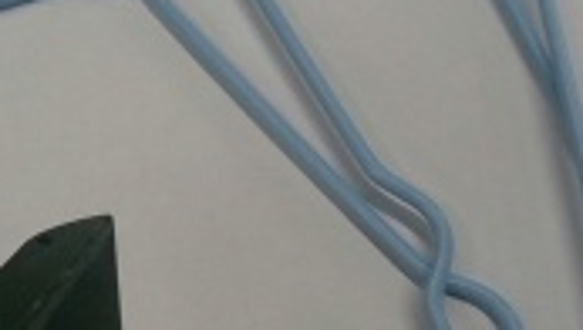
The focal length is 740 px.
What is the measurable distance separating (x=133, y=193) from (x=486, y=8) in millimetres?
110

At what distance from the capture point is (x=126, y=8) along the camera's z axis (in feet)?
0.734

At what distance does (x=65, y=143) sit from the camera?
0.662 feet

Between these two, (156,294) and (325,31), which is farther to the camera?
(325,31)

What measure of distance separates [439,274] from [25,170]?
11.3 centimetres

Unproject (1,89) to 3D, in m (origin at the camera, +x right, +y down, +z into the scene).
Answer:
(-0.084, -0.021, 0.213)

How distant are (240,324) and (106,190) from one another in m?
0.053

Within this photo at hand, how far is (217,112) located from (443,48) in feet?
0.210

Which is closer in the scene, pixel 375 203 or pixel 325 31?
pixel 375 203

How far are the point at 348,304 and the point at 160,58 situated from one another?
3.60 inches

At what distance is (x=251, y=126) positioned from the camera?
198 mm

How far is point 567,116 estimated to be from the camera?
18.7 centimetres

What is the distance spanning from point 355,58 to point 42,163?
0.090 metres

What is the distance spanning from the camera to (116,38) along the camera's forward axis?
0.716 feet

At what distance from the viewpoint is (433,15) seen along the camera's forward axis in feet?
0.688

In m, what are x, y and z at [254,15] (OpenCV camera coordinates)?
(-0.011, -0.043, 0.217)

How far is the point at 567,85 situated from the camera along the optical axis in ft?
0.622

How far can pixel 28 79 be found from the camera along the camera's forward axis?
21.4cm

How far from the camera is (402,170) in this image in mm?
186

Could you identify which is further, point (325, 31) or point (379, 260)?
point (325, 31)

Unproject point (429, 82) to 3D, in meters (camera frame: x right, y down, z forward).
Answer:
(0.037, -0.022, 0.199)
